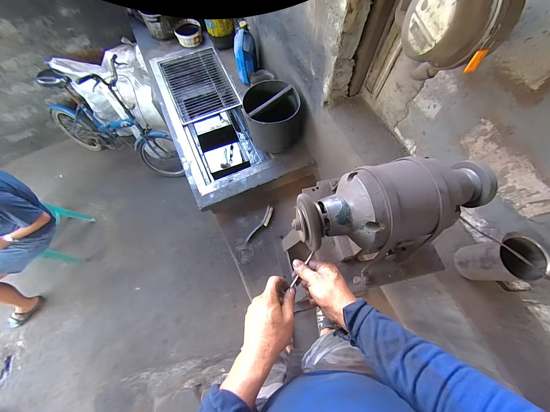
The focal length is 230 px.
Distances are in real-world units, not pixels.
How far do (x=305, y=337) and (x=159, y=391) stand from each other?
1212 millimetres

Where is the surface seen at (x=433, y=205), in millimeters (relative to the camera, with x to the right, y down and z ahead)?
(278, -1, 406)

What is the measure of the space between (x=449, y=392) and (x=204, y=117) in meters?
1.827

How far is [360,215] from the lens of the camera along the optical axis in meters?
0.420

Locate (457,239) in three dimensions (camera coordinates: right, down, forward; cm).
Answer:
(65.2, 12.1, 82.9)

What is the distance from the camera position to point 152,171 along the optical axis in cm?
234.7

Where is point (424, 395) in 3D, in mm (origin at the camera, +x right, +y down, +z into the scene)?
(185, 235, 286)

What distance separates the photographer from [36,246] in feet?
5.446

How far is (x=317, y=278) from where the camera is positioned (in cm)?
40.9

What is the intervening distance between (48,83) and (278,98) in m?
2.063

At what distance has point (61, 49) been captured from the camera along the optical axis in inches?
75.93

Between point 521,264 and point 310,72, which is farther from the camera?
point 310,72

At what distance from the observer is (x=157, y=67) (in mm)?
1715

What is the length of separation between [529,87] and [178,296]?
2368mm

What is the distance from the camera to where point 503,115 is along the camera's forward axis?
61.9cm

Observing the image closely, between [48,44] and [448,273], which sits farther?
[48,44]

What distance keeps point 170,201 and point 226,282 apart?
983 millimetres

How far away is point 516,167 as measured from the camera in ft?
2.081

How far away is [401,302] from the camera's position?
3.759 feet

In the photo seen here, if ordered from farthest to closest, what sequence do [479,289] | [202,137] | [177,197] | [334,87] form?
[177,197], [202,137], [334,87], [479,289]

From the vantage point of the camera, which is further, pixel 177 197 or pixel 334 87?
pixel 177 197

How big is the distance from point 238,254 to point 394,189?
107.9 centimetres

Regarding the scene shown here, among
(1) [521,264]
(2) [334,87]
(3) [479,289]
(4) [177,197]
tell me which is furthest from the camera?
(4) [177,197]
